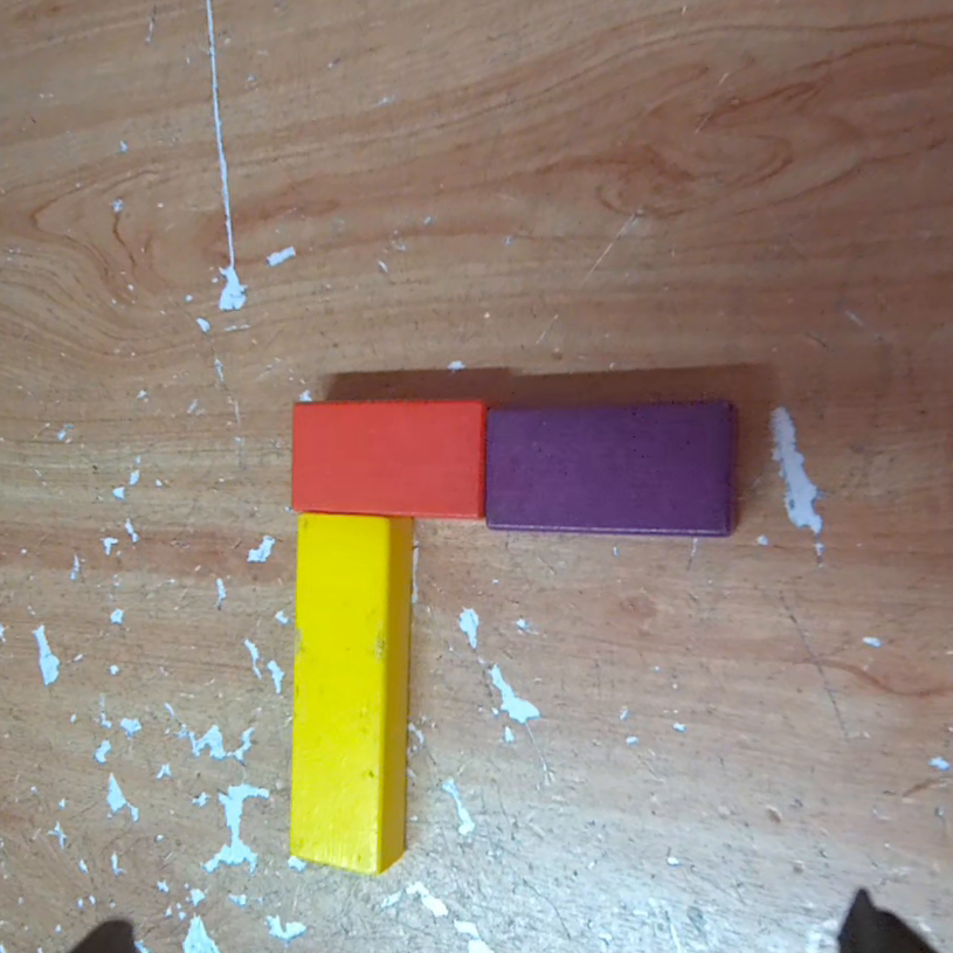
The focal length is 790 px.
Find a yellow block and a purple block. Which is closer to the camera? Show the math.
Yellow block: pixel (350, 667), depth ≈ 21.5 cm
Purple block: pixel (584, 467), depth ≈ 18.9 cm
Compare the depths: 18.9 < 21.5
Answer: purple block
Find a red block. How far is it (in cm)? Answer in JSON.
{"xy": [381, 457], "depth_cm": 21.1}
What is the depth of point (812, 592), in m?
0.182
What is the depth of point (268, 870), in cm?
24.3
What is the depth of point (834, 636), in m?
0.180
